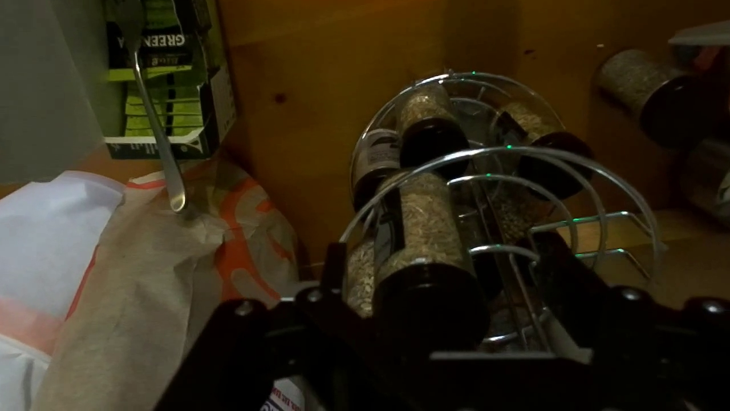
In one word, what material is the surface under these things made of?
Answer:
Wood
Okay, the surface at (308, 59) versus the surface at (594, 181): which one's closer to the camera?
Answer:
Pretty sure it's the surface at (308, 59).
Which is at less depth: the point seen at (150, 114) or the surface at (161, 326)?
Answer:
The surface at (161, 326), I think.
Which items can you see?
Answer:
I see spice jars, a wire rack, a green box of packets, a metal utensil and some crumpled bags.
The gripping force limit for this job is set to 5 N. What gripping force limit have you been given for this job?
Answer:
My gripping force limit for this job is 5 N.
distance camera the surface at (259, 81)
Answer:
Its depth is about 13.5 inches.
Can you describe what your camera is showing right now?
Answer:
A dim view looking down on a wooden surface, with a round wire rack of dark-capped spice jars in the middle, a green box of packets and a metal utensil at the upper left, and crumpled bags at the lower left.
